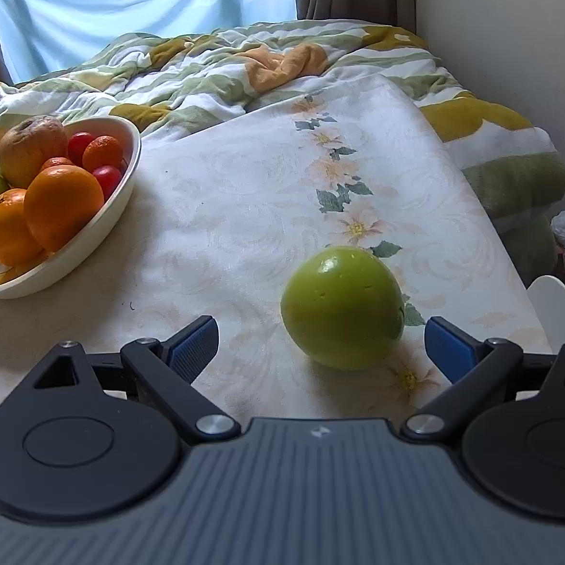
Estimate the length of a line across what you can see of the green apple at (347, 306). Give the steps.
Real span ≈ 5.0 cm
Endpoints: (309, 356), (382, 262)
Apparent span = √((382 - 309)² + (356 - 262)²) = 119 px
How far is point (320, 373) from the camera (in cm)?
16.1
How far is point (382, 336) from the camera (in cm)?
13.6
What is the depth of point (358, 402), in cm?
15.1
